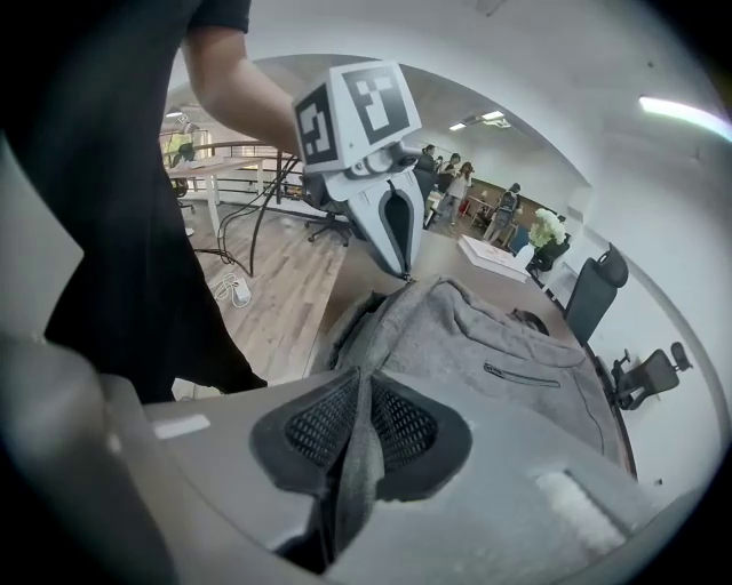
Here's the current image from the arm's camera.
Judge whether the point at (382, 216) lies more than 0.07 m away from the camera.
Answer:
Yes
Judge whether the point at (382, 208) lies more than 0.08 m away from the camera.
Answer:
Yes
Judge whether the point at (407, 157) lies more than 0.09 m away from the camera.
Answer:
Yes
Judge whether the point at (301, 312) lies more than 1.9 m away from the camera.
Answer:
No
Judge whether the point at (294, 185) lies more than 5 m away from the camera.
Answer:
No
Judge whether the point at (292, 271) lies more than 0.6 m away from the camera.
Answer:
Yes
